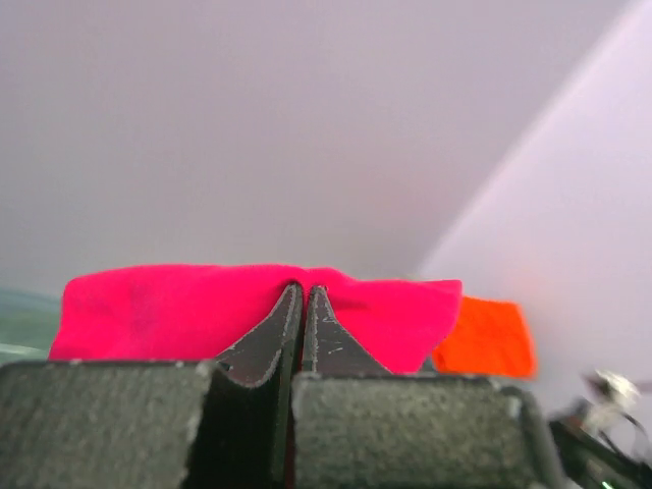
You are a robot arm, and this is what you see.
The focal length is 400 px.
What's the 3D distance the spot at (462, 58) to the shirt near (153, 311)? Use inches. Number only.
25.2
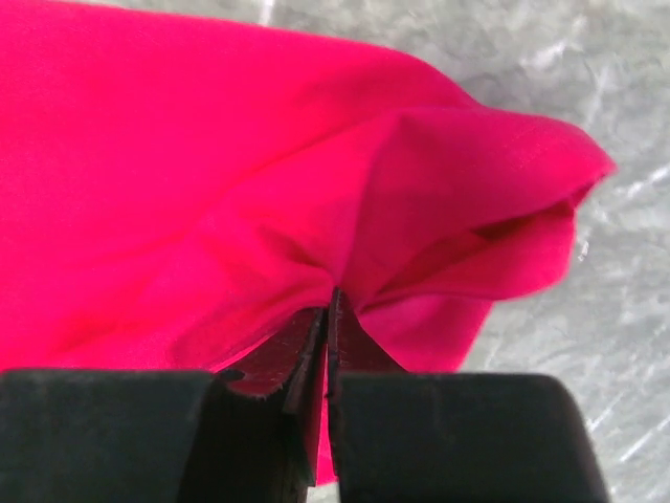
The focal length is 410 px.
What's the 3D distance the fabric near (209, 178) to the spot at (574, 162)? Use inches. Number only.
5.0
